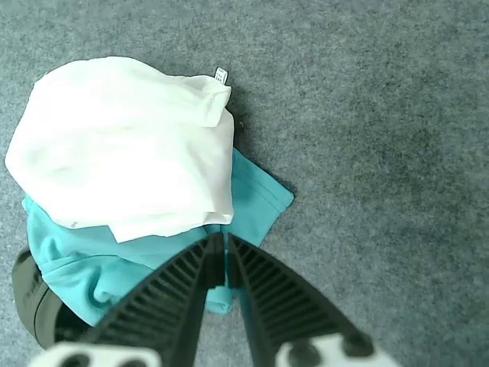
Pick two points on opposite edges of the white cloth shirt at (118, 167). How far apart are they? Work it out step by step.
Actual size ≈ 12.1 cm
Endpoints: (118, 241), (120, 57)
Apparent size = √((120 − 118)² + (241 − 57)²) = 184 px
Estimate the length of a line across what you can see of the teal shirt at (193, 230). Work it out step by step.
Actual size ≈ 17.7 cm
Endpoints: (38, 265), (283, 210)
Apparent size = √((283 − 38)² + (265 − 210)²) = 251 px
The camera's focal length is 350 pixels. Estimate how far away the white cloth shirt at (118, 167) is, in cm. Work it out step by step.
Depth = focal length × actual size / apparent size = 350 × 12.1 / 184 = 23.0 cm
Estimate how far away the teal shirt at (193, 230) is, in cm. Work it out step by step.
Depth = focal length × actual size / apparent size = 350 × 17.7 / 251 = 24.7 cm
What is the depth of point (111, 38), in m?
0.287
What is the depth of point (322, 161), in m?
0.272
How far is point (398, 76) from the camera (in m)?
0.265
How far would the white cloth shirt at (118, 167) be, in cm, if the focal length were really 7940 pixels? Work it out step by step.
Depth = focal length × actual size / apparent size = 7940 × 12.1 / 184 = 522.1 cm
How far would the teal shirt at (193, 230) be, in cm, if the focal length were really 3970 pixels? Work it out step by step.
Depth = focal length × actual size / apparent size = 3970 × 17.7 / 251 = 280.0 cm
